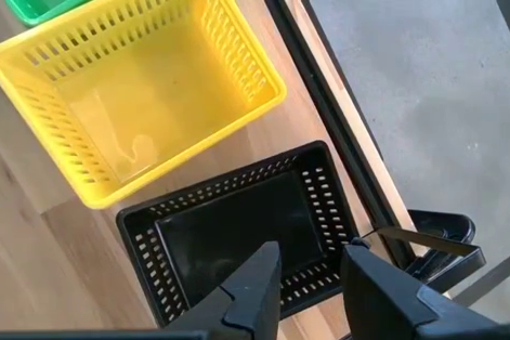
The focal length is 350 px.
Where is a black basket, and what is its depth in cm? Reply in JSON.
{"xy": [193, 232], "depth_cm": 30.3}
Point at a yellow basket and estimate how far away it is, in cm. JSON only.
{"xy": [138, 77], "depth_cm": 28.9}
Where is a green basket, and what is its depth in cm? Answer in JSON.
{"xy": [31, 15], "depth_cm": 24.6}
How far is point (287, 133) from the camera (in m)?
0.323
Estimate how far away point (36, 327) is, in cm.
31.1
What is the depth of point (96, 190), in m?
0.241
